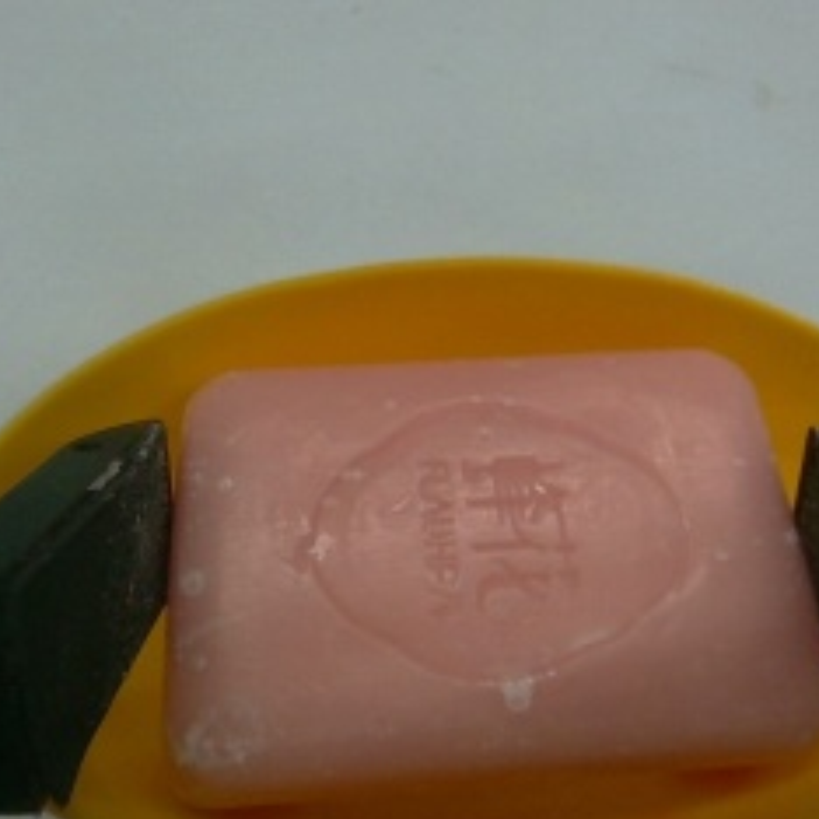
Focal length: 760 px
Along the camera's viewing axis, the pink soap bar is 0.075 metres out.
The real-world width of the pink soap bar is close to 0.065 metres.
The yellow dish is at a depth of 0.106 metres.
